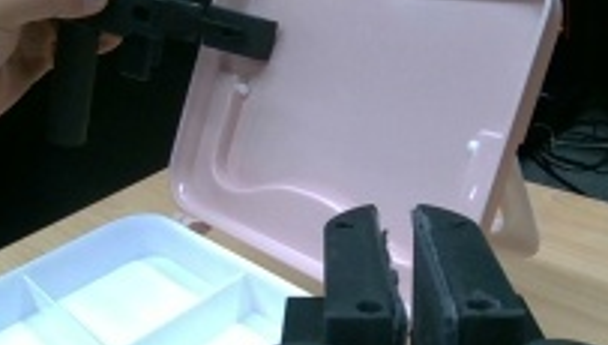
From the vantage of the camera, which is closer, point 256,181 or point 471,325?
point 471,325

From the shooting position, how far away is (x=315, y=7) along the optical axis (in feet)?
1.232

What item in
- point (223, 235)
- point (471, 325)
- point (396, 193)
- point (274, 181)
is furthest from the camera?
point (223, 235)

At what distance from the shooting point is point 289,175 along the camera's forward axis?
0.370 meters

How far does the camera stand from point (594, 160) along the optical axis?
6.296ft

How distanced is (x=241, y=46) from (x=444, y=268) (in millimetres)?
319

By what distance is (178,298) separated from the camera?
349 mm

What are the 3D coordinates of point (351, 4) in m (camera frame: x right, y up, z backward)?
(0.026, 0.090, -0.356)

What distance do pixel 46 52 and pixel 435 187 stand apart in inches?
9.56

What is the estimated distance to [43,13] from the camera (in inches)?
13.60

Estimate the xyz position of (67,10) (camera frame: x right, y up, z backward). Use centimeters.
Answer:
(-12.1, 8.3, -34.9)

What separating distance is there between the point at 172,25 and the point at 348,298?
311 mm

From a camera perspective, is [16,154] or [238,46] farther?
[16,154]

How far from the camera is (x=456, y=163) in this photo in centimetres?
28.9

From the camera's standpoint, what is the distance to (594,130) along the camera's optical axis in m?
2.081

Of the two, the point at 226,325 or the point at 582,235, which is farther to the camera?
the point at 582,235

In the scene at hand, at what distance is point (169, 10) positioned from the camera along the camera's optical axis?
35.9 centimetres

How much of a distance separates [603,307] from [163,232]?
29.9cm

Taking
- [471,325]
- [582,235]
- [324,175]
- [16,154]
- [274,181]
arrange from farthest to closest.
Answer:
1. [16,154]
2. [582,235]
3. [274,181]
4. [324,175]
5. [471,325]

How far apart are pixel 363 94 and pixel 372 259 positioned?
0.255 metres

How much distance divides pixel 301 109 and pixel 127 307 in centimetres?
14.3

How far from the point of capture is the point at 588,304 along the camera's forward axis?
1.443ft

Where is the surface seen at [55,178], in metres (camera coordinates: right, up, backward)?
(-0.499, -0.014, -1.346)
